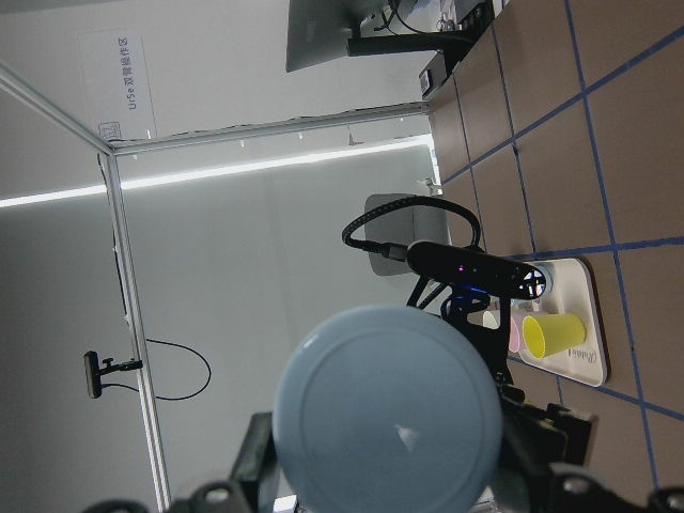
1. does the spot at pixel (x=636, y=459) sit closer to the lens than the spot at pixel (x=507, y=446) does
Nope.
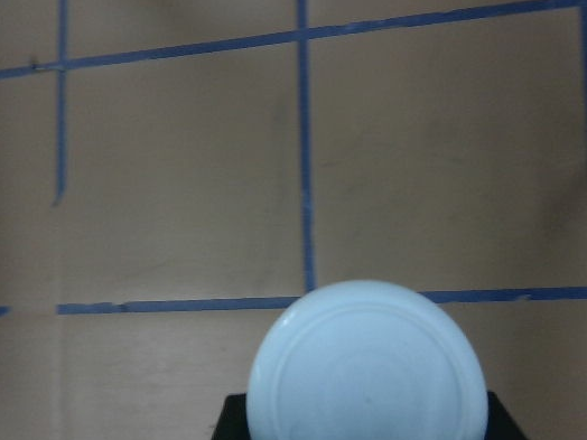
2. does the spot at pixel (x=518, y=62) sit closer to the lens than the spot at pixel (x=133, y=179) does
Yep.
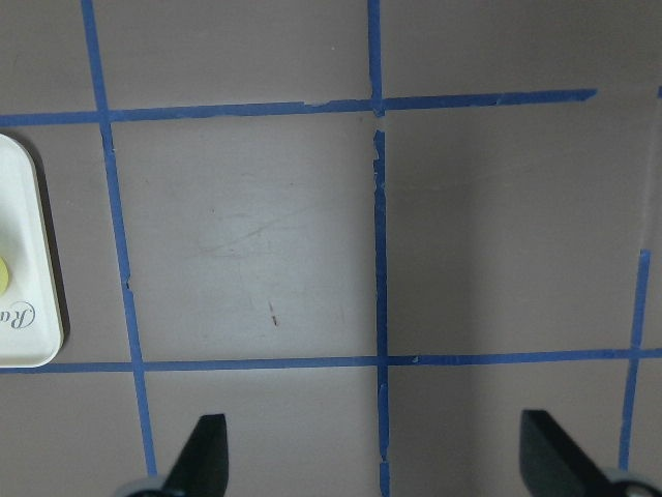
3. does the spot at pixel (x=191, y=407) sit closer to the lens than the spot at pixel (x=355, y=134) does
Nope.
